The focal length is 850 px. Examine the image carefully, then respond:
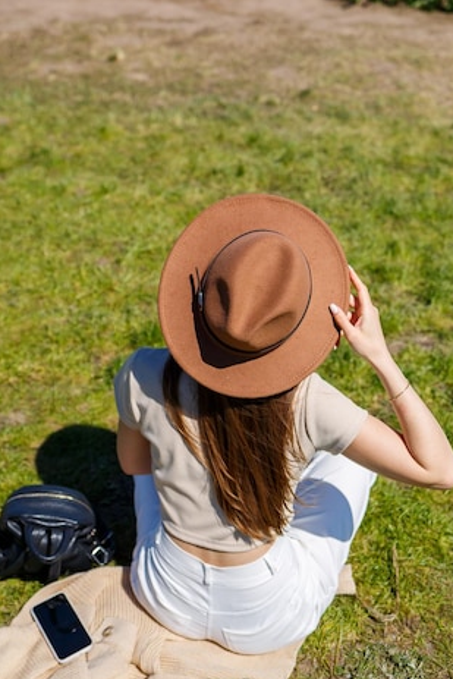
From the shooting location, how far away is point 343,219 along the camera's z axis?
570 cm

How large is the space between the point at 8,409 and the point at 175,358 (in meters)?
2.24

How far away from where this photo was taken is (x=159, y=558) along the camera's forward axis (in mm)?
2725

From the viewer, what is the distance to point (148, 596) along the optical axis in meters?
2.82

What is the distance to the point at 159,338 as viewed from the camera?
15.3ft

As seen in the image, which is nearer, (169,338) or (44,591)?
(169,338)

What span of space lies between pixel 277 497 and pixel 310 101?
18.3 feet

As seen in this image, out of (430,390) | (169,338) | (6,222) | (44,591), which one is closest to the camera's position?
(169,338)

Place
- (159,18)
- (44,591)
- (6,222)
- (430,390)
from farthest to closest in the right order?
(159,18) → (6,222) → (430,390) → (44,591)

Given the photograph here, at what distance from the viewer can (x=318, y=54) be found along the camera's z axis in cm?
829

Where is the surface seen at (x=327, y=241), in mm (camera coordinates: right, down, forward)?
(267, -260, 2255)

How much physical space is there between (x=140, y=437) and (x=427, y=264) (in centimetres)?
302

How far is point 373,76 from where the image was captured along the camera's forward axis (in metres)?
7.79

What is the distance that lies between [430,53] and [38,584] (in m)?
6.69

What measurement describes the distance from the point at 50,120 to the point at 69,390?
3575mm

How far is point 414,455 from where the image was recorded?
2465 millimetres

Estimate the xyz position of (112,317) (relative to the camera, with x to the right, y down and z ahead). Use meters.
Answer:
(-0.65, -0.13, 4.84)

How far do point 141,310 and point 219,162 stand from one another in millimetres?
1998

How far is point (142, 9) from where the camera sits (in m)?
9.74

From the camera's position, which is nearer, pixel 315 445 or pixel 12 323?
pixel 315 445

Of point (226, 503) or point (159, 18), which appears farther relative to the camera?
point (159, 18)

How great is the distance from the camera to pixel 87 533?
3.23 metres

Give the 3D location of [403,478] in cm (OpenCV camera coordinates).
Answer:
(52, 41, 250)
